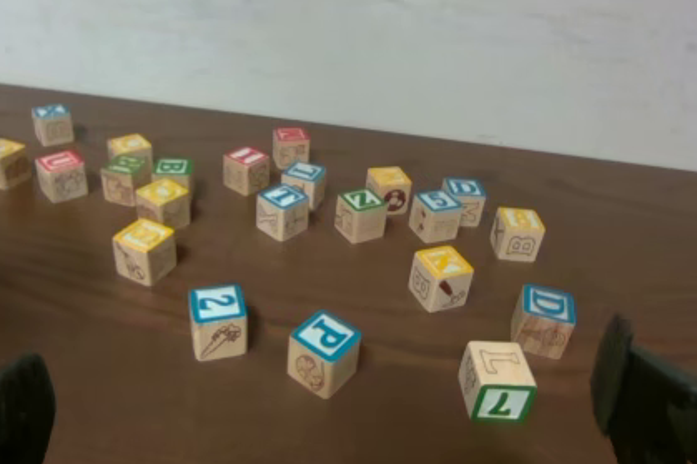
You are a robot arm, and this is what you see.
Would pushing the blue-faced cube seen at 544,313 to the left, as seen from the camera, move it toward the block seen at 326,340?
yes

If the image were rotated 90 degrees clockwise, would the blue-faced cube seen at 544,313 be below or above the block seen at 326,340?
below

